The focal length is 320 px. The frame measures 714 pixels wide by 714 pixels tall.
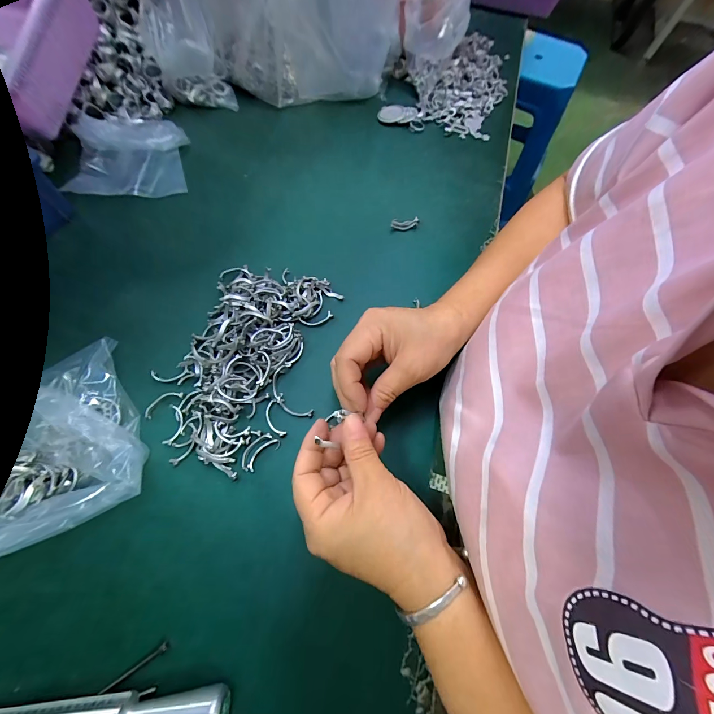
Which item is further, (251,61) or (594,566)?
(251,61)

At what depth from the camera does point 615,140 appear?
8.68 inches

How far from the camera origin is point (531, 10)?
506mm

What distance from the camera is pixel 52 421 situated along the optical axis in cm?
26.0

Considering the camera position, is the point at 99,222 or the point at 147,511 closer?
the point at 147,511

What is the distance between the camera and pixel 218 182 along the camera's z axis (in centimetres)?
41.4

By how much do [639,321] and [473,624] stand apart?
0.565ft

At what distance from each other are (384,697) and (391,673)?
0.014 meters

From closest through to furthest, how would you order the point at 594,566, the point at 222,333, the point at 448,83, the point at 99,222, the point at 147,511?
the point at 594,566 → the point at 147,511 → the point at 222,333 → the point at 99,222 → the point at 448,83

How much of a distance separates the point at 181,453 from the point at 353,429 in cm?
16.6

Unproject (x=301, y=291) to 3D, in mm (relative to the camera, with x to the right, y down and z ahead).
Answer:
(-60, -70, 343)

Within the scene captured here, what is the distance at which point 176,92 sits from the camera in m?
0.474

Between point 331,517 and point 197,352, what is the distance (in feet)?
0.682

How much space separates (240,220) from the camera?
1.282 ft

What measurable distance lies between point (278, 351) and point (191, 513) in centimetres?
15.3

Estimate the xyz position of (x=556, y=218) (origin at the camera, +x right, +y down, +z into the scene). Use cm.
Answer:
(16.7, -11.6, 26.7)

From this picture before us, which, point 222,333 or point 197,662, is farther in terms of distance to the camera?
point 222,333

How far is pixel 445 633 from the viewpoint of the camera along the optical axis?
0.167 m

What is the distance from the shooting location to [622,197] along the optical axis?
0.176m

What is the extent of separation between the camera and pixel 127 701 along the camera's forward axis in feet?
0.663

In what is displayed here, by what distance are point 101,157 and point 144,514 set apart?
435 millimetres

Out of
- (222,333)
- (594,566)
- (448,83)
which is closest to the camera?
(594,566)

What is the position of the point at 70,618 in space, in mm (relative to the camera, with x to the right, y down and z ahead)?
(-206, 188, 232)
